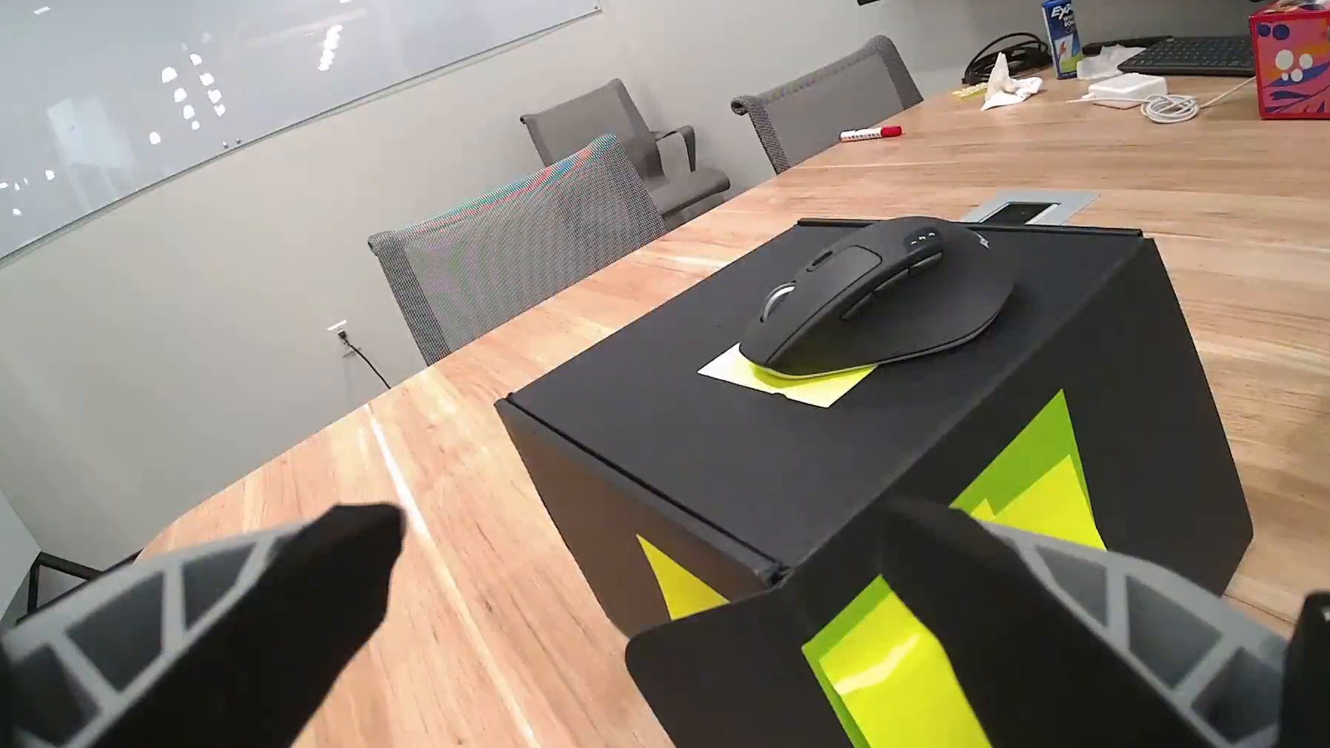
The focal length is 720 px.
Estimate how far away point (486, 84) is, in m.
2.65
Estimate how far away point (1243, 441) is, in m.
0.35
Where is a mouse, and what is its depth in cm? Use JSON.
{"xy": [885, 302], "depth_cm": 26.8}
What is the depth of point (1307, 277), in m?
0.44
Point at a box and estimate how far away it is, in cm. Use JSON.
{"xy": [885, 414], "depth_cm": 23.4}
